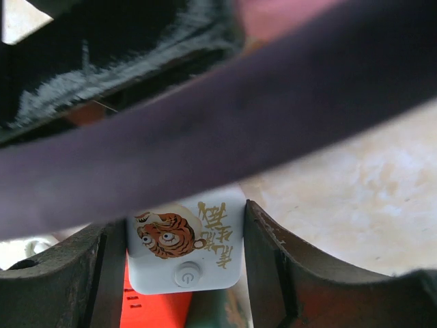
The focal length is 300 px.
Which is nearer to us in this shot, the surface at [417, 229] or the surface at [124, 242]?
the surface at [124, 242]
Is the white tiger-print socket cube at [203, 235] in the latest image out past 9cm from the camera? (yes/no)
yes
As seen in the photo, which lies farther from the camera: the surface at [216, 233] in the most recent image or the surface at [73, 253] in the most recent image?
the surface at [216, 233] in the most recent image
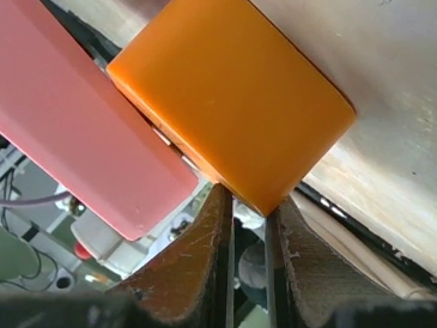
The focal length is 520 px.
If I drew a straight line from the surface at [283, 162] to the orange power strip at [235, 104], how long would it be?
1.6cm
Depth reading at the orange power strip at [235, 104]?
10.9cm
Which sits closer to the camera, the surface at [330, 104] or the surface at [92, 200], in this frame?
the surface at [330, 104]
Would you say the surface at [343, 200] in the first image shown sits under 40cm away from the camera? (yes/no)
yes
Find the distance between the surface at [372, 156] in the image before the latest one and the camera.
20.0cm
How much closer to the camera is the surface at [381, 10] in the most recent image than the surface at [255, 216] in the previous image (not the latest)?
5.2cm
